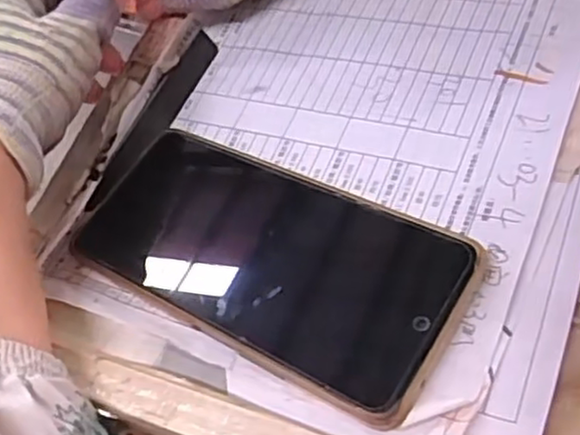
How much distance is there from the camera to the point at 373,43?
0.335 m

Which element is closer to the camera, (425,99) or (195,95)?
(425,99)

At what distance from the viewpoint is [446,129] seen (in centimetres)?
29.7

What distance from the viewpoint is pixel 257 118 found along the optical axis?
1.079ft

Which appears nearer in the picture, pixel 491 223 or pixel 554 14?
pixel 491 223

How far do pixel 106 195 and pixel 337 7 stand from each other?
15.1cm

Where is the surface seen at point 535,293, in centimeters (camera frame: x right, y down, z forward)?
(8.7, 2.7, 24.7)

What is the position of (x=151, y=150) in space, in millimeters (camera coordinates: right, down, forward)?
(-65, -31, 326)

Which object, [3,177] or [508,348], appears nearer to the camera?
[508,348]

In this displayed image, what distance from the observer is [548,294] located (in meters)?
0.245

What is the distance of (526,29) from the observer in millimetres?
314

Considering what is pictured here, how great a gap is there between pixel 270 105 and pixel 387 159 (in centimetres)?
6.8

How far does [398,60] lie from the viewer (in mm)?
324

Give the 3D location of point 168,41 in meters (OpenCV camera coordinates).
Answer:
(-0.064, -0.092, 0.363)

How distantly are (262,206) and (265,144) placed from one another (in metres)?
0.038

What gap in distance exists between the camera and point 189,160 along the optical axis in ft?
1.043

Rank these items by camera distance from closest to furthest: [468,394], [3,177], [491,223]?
[468,394] → [491,223] → [3,177]

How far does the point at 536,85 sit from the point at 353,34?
9.2cm

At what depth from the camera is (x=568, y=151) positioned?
0.273 meters

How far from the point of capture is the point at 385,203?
11.22 inches

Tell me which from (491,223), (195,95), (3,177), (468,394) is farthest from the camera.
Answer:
(195,95)

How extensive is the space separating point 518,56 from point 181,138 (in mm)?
156

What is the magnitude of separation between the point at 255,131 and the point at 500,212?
11.9 centimetres
